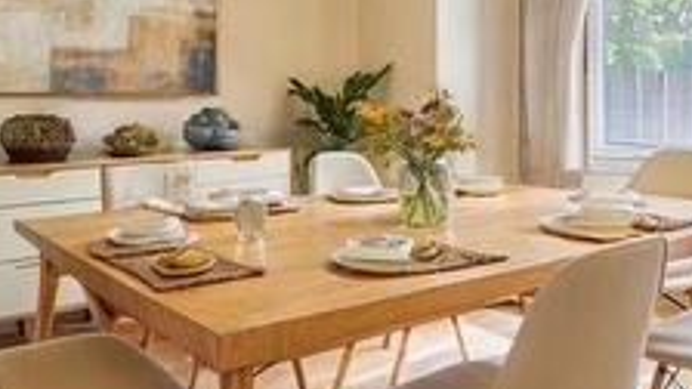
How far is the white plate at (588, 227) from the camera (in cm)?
173.5
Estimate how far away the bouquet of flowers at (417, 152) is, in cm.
183.1
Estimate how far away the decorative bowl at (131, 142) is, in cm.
330.9
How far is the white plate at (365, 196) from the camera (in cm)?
224.2
